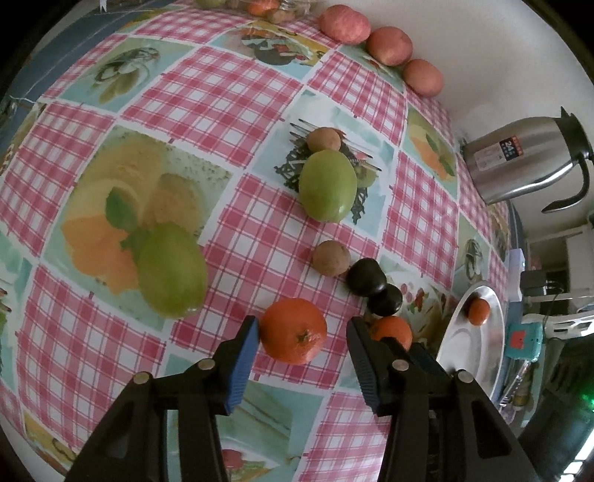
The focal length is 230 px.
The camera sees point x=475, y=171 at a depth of 28.5 centimetres.
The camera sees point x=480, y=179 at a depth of 28.4 centimetres.
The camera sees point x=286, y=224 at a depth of 15.6 centimetres.
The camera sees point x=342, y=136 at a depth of 18.6 centimetres.
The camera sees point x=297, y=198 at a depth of 16.1 centimetres.
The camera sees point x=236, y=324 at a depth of 13.4 centimetres.
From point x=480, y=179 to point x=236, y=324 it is 42.0 centimetres.
